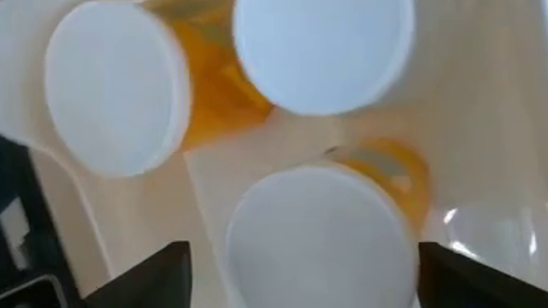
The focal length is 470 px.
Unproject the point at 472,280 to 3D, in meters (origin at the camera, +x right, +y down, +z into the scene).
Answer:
(0.036, 0.023, 0.083)

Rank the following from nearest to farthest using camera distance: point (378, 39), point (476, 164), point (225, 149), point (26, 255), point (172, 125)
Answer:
point (378, 39), point (172, 125), point (476, 164), point (225, 149), point (26, 255)

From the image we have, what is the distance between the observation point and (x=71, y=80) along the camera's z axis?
12.3 cm

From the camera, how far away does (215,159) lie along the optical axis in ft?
0.637

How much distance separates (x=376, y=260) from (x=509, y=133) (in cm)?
7.7

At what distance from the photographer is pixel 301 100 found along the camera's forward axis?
0.312 ft

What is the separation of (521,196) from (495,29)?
0.053 m

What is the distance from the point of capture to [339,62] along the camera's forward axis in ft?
0.299

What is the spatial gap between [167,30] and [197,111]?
0.82 inches

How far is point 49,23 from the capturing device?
0.399 ft

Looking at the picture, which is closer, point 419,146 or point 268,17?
point 268,17

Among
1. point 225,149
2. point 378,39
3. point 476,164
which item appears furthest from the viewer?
point 225,149

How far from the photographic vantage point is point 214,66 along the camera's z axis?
0.123m

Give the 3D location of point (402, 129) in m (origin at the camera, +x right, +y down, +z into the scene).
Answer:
(0.044, -0.008, 0.160)

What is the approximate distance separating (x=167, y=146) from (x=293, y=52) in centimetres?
4.3

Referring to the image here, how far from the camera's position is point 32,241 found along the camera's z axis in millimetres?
239

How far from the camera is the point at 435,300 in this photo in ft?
0.310

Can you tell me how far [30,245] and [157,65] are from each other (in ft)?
0.569

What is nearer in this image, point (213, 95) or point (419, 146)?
point (213, 95)

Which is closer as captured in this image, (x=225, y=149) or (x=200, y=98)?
(x=200, y=98)

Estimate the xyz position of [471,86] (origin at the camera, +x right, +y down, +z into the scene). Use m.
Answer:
(0.063, -0.021, 0.150)

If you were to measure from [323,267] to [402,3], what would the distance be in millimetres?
57

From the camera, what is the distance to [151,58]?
0.114 meters
